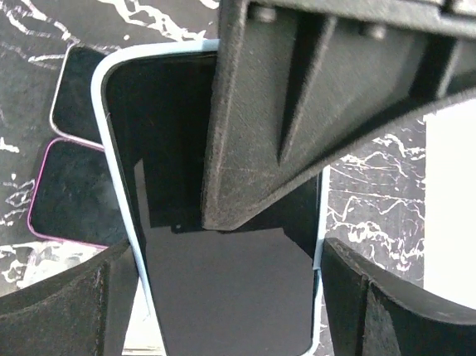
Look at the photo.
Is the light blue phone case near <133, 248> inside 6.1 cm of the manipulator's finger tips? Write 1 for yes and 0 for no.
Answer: 1
